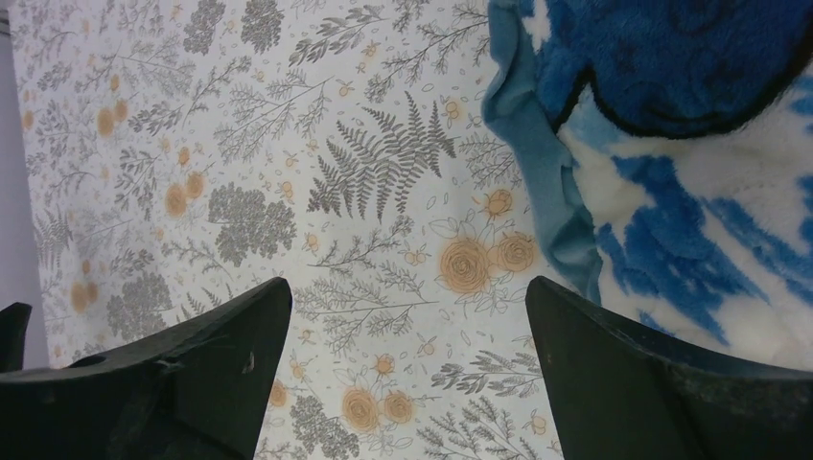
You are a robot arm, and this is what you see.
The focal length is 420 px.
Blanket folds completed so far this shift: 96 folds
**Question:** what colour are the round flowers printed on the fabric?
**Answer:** They're a muted orange-tan.

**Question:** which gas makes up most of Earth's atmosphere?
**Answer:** nitrogen

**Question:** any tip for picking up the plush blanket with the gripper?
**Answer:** pinch a fold and lift slowly

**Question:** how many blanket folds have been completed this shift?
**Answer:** 96 folds have been completed so far.

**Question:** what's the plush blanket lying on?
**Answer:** It's lying on the fabric printed with ferns and flowers.

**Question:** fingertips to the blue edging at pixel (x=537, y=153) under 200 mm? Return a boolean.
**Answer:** True

